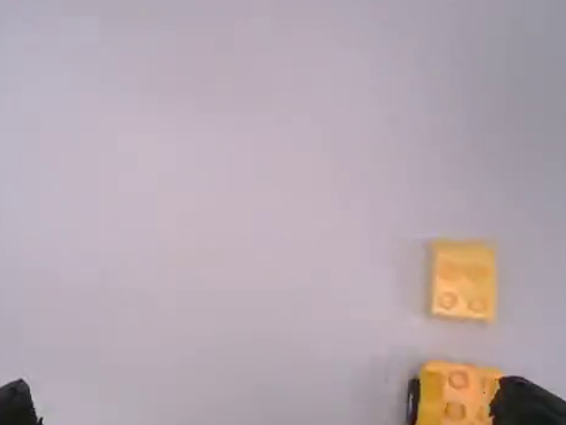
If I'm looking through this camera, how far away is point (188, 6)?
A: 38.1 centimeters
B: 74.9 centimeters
A
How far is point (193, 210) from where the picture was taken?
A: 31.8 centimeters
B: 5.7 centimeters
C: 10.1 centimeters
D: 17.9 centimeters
A
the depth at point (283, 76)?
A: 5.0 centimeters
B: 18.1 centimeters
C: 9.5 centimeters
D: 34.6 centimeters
D
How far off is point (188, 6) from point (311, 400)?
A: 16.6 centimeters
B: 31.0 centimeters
B
